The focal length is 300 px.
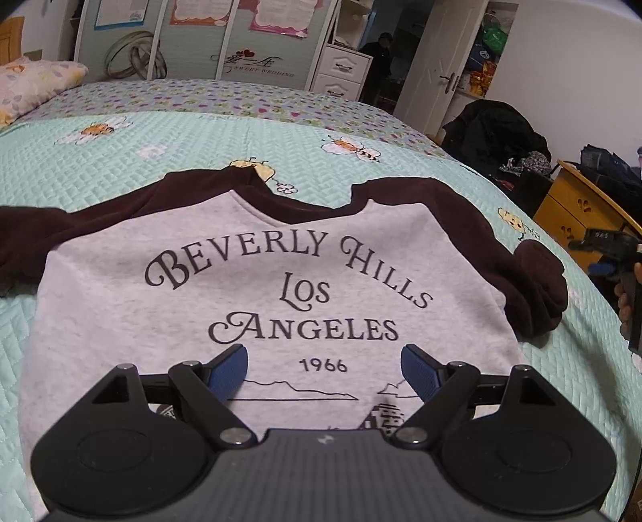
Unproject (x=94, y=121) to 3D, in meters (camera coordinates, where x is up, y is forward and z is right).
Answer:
(0.361, 0.471, -0.539)

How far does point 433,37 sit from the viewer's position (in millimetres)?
2202

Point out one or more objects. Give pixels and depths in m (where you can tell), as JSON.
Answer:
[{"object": "wardrobe", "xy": [200, 36], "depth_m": 1.467}, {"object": "pillow", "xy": [28, 86]}, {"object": "wooden cabinet", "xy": [573, 209], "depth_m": 0.960}, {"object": "mint quilted cover", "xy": [120, 169], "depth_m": 0.335}, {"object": "grey sweatshirt", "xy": [257, 297], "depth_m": 0.219}]

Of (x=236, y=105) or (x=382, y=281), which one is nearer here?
(x=382, y=281)

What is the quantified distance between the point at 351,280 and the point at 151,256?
0.535 feet

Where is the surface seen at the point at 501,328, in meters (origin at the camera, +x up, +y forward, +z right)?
(-0.051, 0.256, 0.173)

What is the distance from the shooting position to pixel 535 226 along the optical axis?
63.5 cm

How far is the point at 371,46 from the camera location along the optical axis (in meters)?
3.30

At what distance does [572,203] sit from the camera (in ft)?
3.16

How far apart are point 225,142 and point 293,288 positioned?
1.294 feet

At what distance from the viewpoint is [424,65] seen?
2.40 meters

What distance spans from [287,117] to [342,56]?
1660mm

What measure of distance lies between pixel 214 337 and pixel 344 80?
240.4cm

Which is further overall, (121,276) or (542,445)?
(121,276)

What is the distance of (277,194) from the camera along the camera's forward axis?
1.171ft

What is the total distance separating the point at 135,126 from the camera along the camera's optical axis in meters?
0.47

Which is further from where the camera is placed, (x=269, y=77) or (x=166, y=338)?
(x=269, y=77)

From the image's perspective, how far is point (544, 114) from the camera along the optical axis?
1.43 meters
